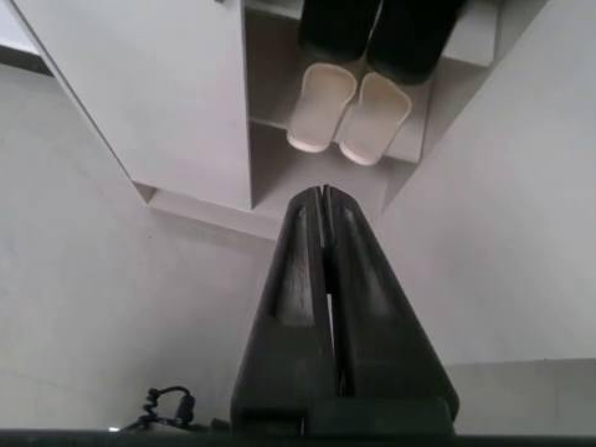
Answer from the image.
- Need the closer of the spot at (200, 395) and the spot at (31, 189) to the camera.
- The spot at (200, 395)
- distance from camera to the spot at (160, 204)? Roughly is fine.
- 107 cm
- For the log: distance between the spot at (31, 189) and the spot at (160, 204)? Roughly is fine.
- 37 cm
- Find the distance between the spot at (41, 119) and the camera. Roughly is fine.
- 114 cm
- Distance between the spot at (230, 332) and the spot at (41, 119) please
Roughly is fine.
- 81 cm
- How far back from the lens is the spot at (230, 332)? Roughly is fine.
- 96 cm
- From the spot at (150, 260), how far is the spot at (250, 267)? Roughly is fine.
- 25 cm
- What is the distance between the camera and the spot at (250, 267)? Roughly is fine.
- 101 cm
